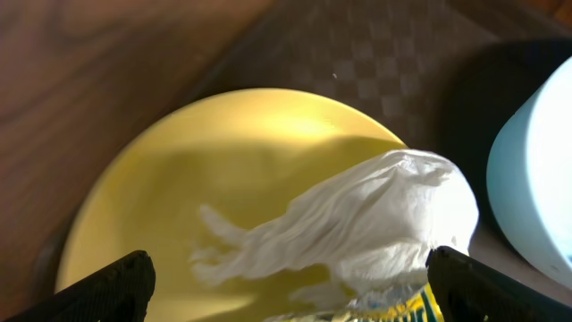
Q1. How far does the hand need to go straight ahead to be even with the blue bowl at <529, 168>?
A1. Close to 0.023 metres.

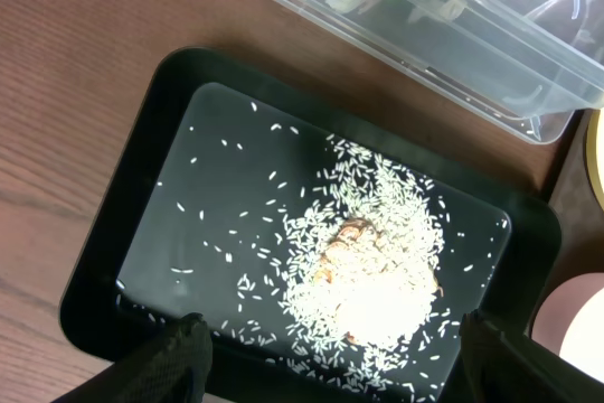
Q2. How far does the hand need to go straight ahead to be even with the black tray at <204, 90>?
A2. Close to 0.176 metres.

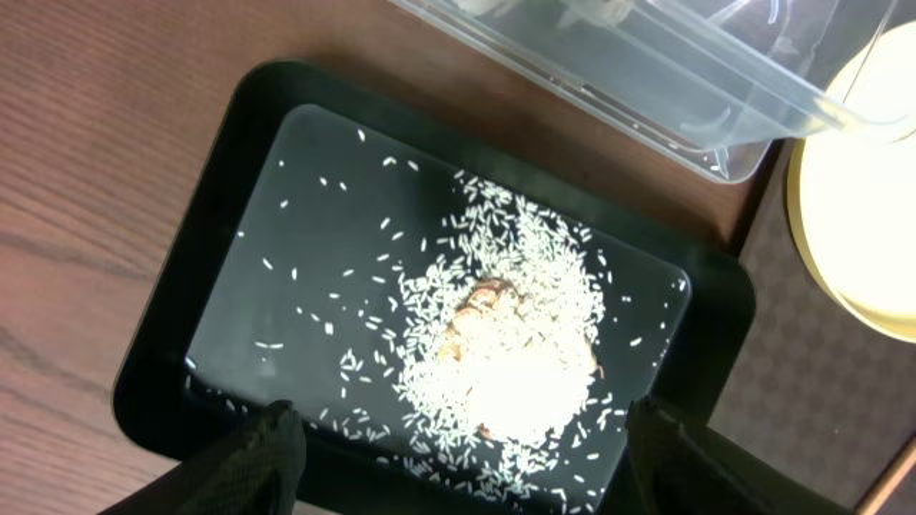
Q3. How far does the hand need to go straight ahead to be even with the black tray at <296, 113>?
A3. Close to 0.176 metres.

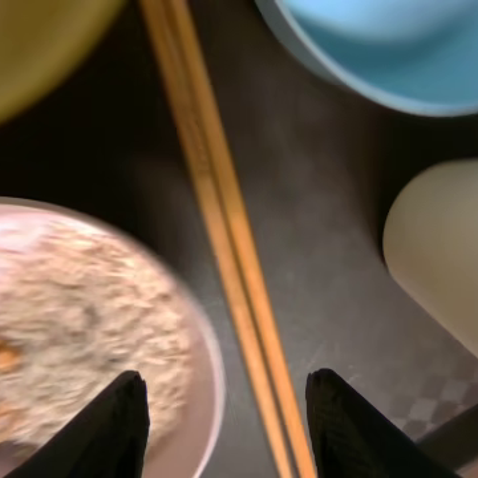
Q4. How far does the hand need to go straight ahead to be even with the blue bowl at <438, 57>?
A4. Close to 0.083 metres.

